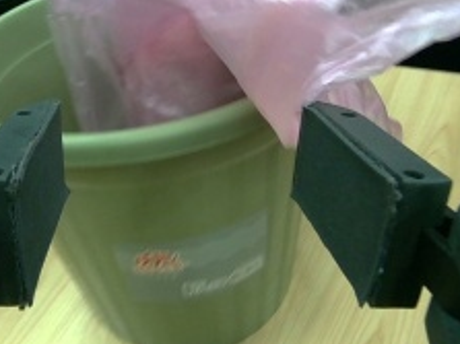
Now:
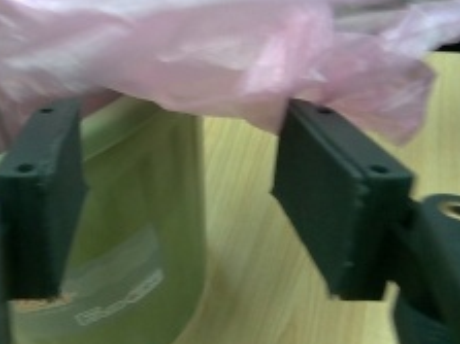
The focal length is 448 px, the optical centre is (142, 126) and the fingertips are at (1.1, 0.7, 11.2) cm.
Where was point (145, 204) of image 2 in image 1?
[266, 188]
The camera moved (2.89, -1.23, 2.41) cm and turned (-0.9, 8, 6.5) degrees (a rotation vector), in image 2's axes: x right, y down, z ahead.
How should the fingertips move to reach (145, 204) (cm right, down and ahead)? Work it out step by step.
In image 1: (266, 188)
Lens distortion: small
With the camera's turn undone = (266, 188) rotated by (0.9, -8, -6.5) degrees = (206, 169)
Parallax in x = 206 - 145 = 61 px
Pixels from centre = 206 - 142 = 64 px
Depth = (focal length · move right - pixels from centre · move ahead) / parallax = (448 · 2.89 - 64 · 2.41) / 61 = (1294.72 - 154.24) / 61 = 1140.48 / 61 = 18.7 cm
Right of the camera = (x - centre x) · depth / focal length = (145 - 142) · 18.7 / 448 = 0.1 cm
Down from the camera = (y - centre y) · depth / focal length = (204 - 126) · 18.7 / 448 = 3.3 cm
From the fingertips = (right, down, depth) - fingertips = (0.1, 3.3, 18.7) - (1.1, 0.7, 11.2) = (-1.0, 2.6, 7.5) cm
Between the fingers? no
